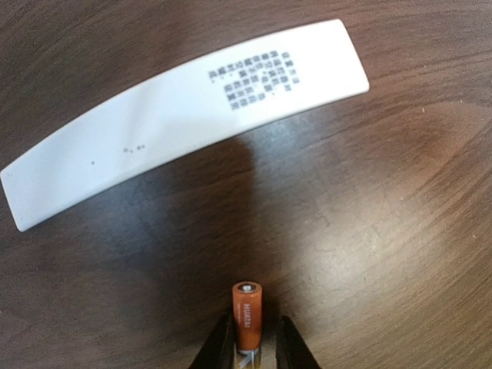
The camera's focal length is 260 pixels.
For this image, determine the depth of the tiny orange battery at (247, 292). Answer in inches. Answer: 3.3
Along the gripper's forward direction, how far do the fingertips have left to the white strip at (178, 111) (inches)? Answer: 0.7
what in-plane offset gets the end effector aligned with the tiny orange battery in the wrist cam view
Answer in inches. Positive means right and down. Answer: (-0.1, -0.8)
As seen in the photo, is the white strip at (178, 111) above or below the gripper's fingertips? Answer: above
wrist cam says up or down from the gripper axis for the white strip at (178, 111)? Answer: up
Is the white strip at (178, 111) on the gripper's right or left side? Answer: left
